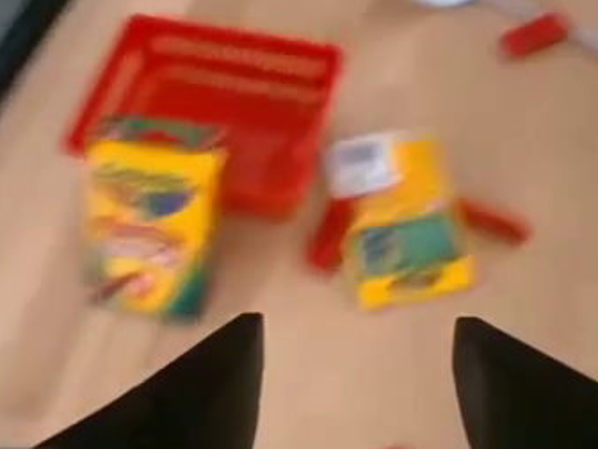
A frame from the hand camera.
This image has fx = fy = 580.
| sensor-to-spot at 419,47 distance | 44.2 centimetres |
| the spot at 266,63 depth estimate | 39.1 centimetres |
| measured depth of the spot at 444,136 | 40.5 centimetres |
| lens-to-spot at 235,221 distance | 38.7 centimetres |
